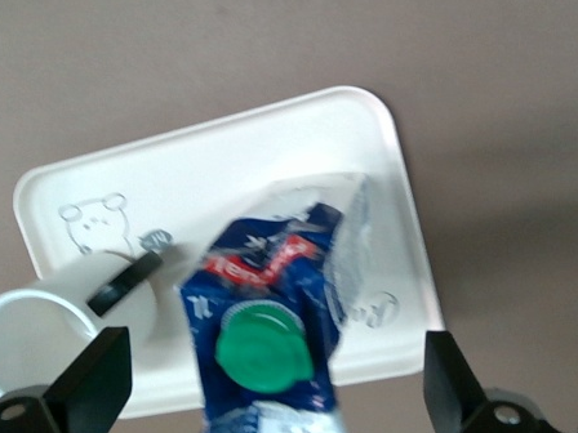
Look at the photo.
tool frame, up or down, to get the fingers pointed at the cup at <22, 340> down
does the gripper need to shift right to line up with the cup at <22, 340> Nope.
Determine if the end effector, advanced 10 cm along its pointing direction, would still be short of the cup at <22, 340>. Yep.
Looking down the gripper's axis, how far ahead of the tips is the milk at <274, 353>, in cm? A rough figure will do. 1
